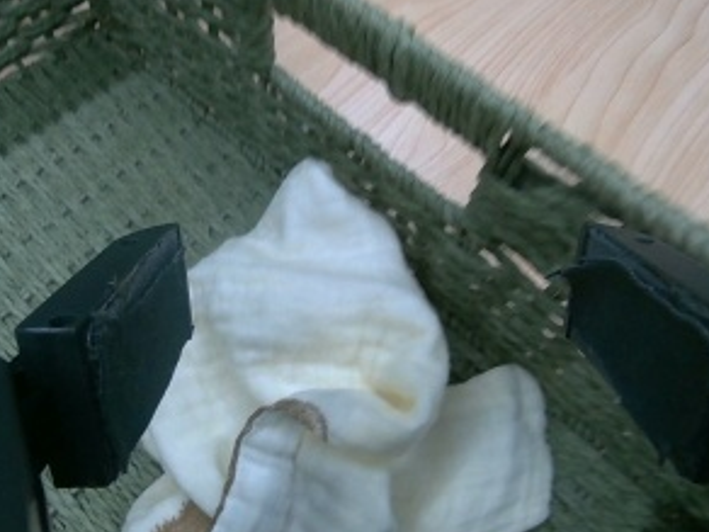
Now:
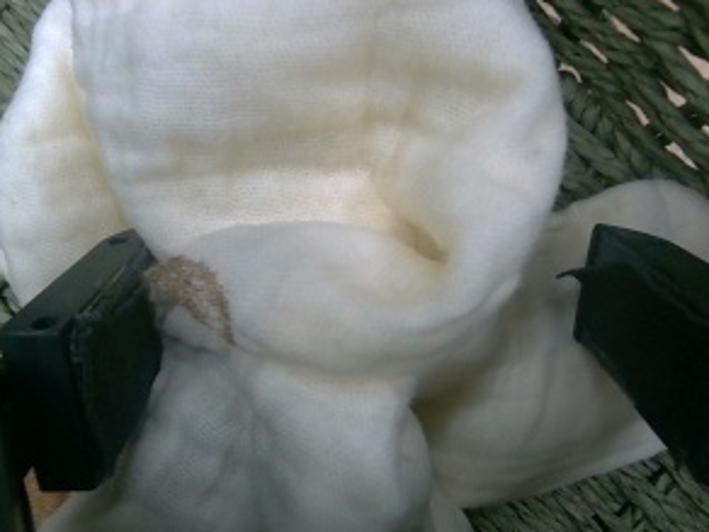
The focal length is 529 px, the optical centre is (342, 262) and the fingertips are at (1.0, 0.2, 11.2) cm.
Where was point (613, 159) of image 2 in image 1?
[481, 360]
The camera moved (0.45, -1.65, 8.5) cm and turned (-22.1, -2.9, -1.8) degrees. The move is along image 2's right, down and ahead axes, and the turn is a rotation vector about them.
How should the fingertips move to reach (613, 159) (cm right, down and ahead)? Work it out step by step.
In image 1: (481, 360)
Lens distortion: small
Corrected for the turn = (481, 360) rotated by (22.1, 2.9, 1.8) degrees = (511, 158)
Disparity in x = 511 - 613 = -102 px
Pixels from centre = 511 - 342 = 169 px
Depth = (focal length · move right - pixels from centre · move ahead) / disparity = (529 · 0.45 - 169 · 8.5) / (-102) = (238.05 - 1436.5) / (-102) = -1198.45 / (-102) = 11.7 cm
Right of the camera = (x - centre x) · depth / focal length = (613 - 342) · 11.7 / 529 = 6.0 cm
Down from the camera = (y - centre y) · depth / focal length = (159 - 262) · 11.7 / 529 = -2.3 cm
From the fingertips = (right, down, depth) - fingertips = (6.0, -2.3, 11.7) - (1.0, 0.2, 11.2) = (5.0, -2.5, 0.5) cm
Is that point where the fingertips would close? no
